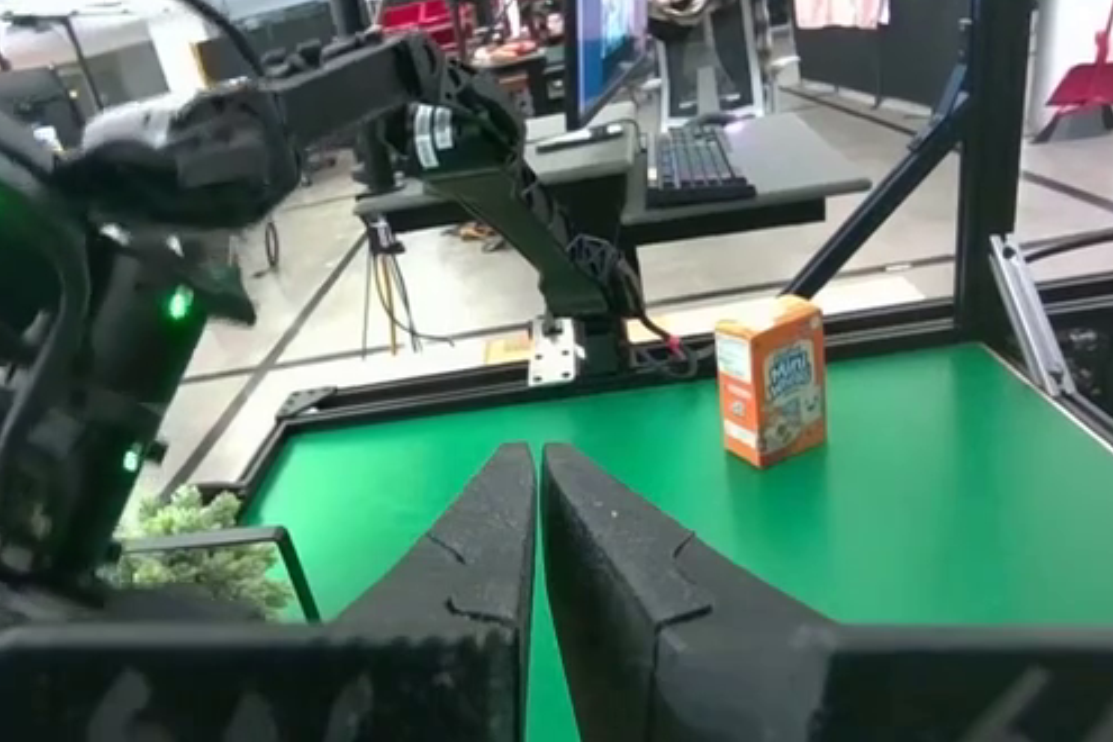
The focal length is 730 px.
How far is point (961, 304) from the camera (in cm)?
69.6
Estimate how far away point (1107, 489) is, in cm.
49.9
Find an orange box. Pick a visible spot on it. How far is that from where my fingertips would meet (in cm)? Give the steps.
Where the fingertips would meet: pixel (537, 474), depth ≈ 11.0 cm
Orange box: pixel (770, 340), depth ≈ 56.0 cm
Forward = object depth - fingertip depth = 56.0 - 11.0 = 45.0 cm
Right of the fingertips ≈ 22.1 cm
Down from the fingertips ≈ -2.4 cm
Total distance = √(forward² + right² + down²) = √(45.0² + 22.1² + (-2.4)²) = 50.2 cm
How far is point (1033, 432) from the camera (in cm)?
56.5
